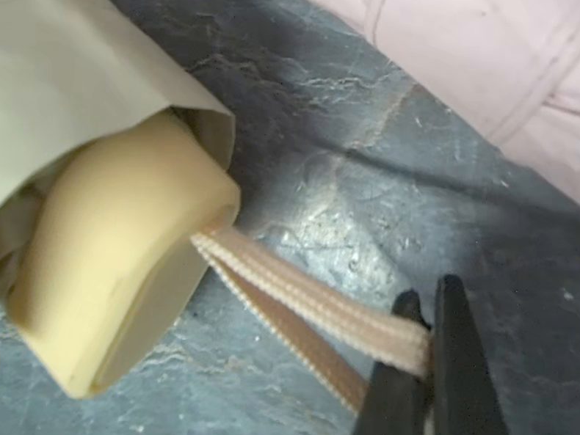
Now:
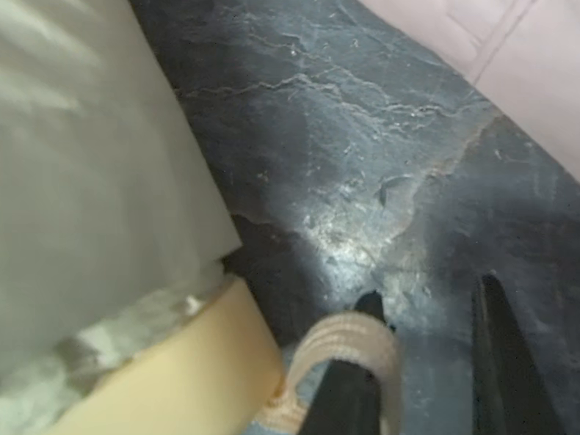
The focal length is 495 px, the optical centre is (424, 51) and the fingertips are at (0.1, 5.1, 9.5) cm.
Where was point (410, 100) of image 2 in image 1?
[328, 74]
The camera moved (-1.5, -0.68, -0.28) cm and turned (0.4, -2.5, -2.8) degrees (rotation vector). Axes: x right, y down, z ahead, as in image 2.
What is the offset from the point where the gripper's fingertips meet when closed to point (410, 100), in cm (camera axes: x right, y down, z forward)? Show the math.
In image 1: (328, 74)
Lens distortion: small
With the camera's turn undone = (328, 74) rotated by (-0.4, 2.5, 2.8) degrees = (349, 73)
Shift in x = 349 - 410 = -61 px
Pixels from centre = 349 - 424 = -75 px
Depth = (focal length * move right - pixels from centre * move ahead) / shift = (495 * (-1.5) - (-75) * (-0.28)) / (-61) = (-742.5 - 21) / (-61) = -763.5 / (-61) = 12.5 cm
Right of the camera = (x - centre x) * depth / focal length = (410 - 424) * 12.5 / 495 = -0.4 cm
Down from the camera = (y - centre y) * depth / focal length = (100 - 51) * 12.5 / 495 = 1.2 cm
Offset = (right, down, depth) - fingertips = (-0.4, 1.2, 12.5) - (0.1, 5.1, 9.5) = (-0.5, -3.9, 3.0) cm
Between the fingers? no
